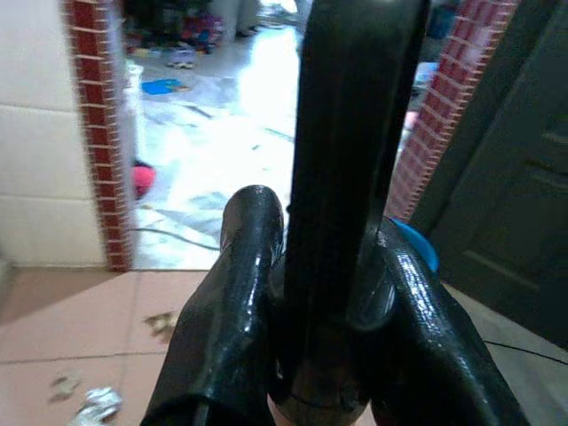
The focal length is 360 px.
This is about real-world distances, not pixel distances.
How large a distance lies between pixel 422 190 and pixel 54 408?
109.2 centimetres

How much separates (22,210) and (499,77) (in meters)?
1.251

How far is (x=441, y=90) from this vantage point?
1026 mm

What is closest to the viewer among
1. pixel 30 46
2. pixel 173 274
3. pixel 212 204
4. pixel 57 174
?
pixel 30 46

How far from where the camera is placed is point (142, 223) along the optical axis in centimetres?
125.5

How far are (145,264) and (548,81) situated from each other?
120.2 cm

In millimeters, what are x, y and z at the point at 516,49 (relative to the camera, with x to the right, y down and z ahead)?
(557, -402, 872)

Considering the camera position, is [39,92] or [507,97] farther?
[507,97]

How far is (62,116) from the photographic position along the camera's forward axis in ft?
2.526

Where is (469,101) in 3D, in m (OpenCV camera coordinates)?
(0.480, -0.297, 0.947)

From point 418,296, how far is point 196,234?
124.6cm

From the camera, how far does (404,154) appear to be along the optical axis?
1189 millimetres

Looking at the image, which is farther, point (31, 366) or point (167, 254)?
point (167, 254)

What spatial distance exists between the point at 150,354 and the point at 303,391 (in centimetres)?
95.0

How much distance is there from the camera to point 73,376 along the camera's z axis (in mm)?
825

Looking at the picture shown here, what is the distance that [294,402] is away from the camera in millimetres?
71

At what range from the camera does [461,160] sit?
1.056 metres

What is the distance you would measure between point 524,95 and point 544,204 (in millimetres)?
303

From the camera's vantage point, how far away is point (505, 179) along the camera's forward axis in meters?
1.019

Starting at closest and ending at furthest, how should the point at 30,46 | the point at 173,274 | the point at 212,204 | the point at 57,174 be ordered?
the point at 30,46 → the point at 57,174 → the point at 173,274 → the point at 212,204

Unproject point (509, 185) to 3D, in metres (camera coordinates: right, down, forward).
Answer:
(0.632, -0.081, 1.018)

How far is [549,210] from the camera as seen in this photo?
0.986 metres

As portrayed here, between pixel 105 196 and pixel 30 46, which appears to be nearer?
pixel 30 46
